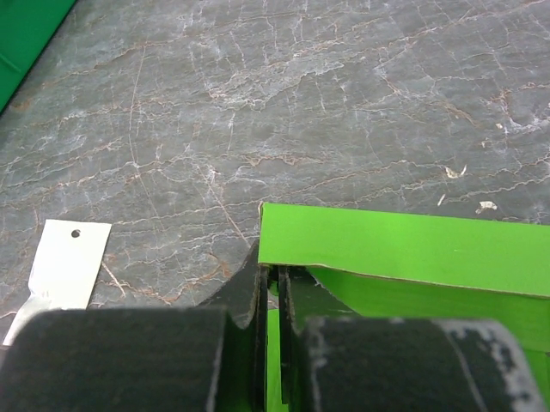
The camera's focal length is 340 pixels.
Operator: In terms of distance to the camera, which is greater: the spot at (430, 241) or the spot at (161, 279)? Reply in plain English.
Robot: I think the spot at (161, 279).
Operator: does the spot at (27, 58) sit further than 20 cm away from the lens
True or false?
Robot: True.
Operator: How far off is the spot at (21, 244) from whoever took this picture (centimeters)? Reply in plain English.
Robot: It's roughly 22.6 cm from the lens.
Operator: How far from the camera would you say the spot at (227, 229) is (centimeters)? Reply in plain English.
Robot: Estimated at 20.1 cm.
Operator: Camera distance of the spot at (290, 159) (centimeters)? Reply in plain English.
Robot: Roughly 21.1 cm from the viewpoint.
